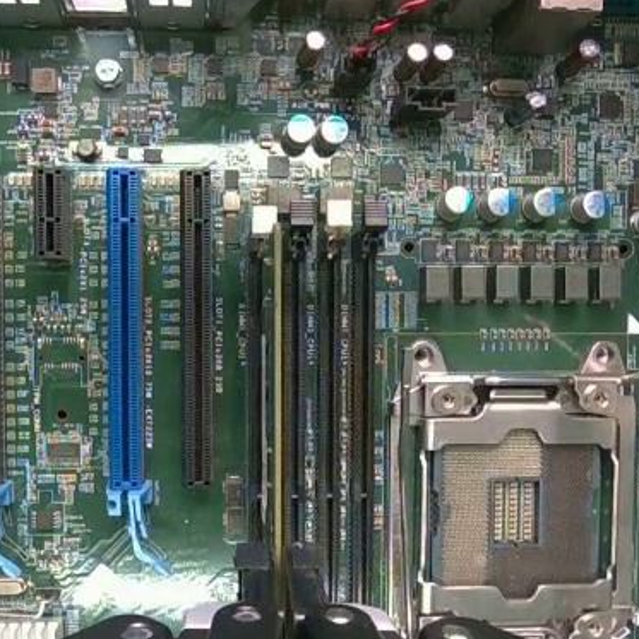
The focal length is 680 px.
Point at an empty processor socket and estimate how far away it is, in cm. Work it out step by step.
Position in the image: (514, 504)
Opposite edges: (405, 501), (634, 501)
Size in pixels = 634 − 405 = 229 px
Actual size ≈ 7.2 cm
Depth = focal length × actual size / size in pixels = 680 × 7.2 / 229 = 21.4 cm
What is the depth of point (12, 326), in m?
0.197
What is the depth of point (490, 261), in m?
0.202
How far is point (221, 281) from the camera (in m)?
0.199
